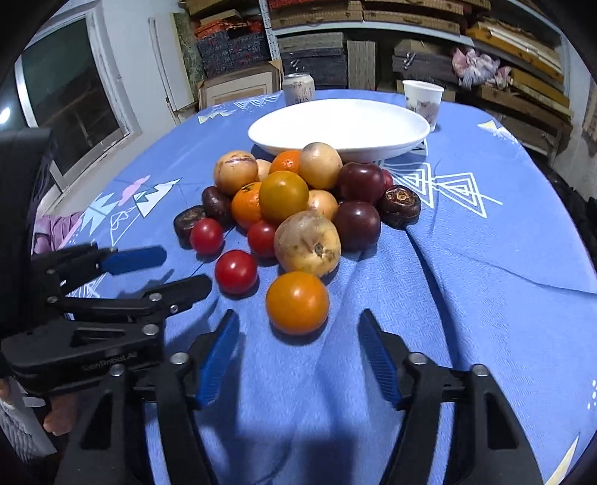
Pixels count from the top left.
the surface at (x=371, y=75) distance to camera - 38.9 in
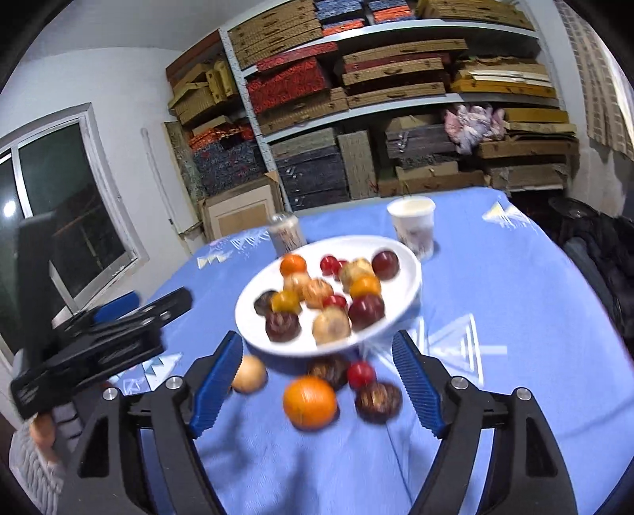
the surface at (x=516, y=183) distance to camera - 35.9 in
